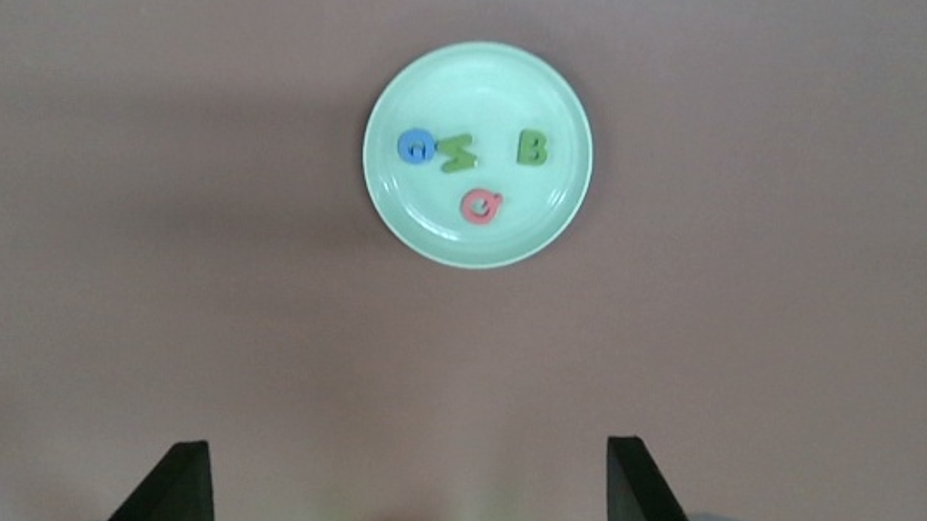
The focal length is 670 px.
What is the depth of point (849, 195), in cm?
61.0
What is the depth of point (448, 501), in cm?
70.7
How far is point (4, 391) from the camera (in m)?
0.68
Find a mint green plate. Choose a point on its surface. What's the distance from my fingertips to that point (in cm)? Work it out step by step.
Where the fingertips would meet: at (409, 450), depth ≈ 16.4 cm
Mint green plate: at (478, 138), depth ≈ 59.9 cm
Ahead = object depth - fingertip depth = 59.9 - 16.4 = 43.5 cm
Right of the fingertips ≈ 3.3 cm
Down from the fingertips ≈ -12.0 cm
Distance = √(ahead² + right² + down²) = √(43.5² + 3.3² + (-12.0)²) = 45.2 cm
